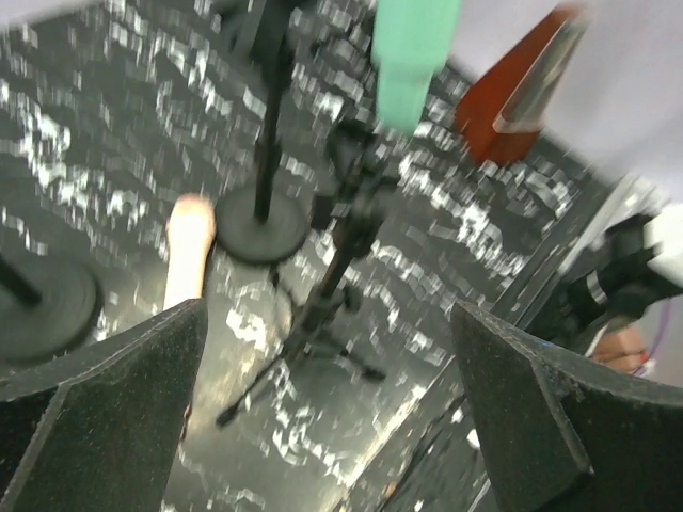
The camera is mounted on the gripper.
**Question:** Tell me by how much the surface at (329, 98) is farther from the camera than the surface at (132, 116). Give it in cm. Leave out the unit.
**Answer:** 8.5

**Question:** Could you check if the surface at (549, 448) is closer to the camera than 20 centimeters? Answer yes or no.
**Answer:** Yes

**Question:** distance the surface at (553, 28) and the surface at (329, 98)
Give it in cm. Leave out the unit.
**Answer:** 29.4

**Question:** Which would the camera see as farther away: the surface at (582, 408) or the surface at (47, 60)?
**Answer:** surface at (47, 60)

**Question:** What's the depth of the surface at (553, 28) in this frame, in cm? Leave out the unit.
**Answer:** 47.4

**Question:** Find the depth of the surface at (380, 285). Give it in cm. Leave out the unit.
**Answer:** 48.7

**Question:** Can you measure the surface at (582, 408) to the surface at (47, 60), in cm? Leave out the unit.
**Answer:** 68.6

